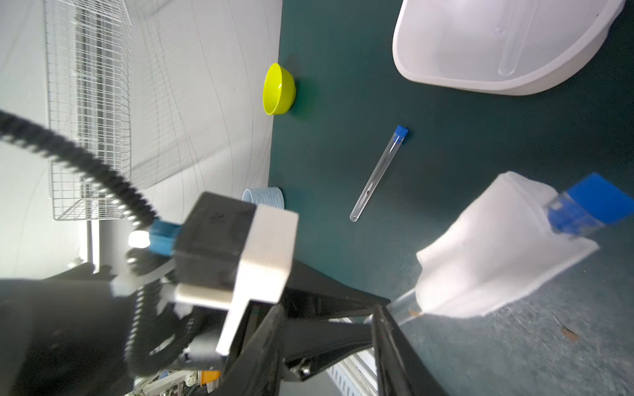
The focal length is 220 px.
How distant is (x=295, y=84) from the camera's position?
0.550 m

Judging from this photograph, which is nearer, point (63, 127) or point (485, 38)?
point (485, 38)

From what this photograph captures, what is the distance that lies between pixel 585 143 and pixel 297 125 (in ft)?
1.528

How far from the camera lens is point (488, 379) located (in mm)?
220

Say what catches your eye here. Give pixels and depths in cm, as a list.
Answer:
- green mat (446, 137): 25.9 cm

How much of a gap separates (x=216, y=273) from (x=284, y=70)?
0.519 m

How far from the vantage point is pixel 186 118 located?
0.561m

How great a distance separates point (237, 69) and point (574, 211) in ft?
2.276

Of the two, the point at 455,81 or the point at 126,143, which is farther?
the point at 126,143

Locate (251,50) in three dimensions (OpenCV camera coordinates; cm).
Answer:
(-19.7, -36.8, 61.3)

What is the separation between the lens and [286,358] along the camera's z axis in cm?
13.1

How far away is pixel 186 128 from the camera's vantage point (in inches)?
22.19

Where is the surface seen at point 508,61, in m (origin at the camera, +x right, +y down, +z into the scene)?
(0.177, -0.117, 0.212)

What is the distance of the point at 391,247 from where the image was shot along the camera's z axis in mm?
315

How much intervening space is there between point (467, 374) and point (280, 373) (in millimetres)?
250

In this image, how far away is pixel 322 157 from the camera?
0.454 m

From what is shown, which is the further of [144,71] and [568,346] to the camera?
[144,71]

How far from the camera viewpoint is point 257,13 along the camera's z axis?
0.604 meters
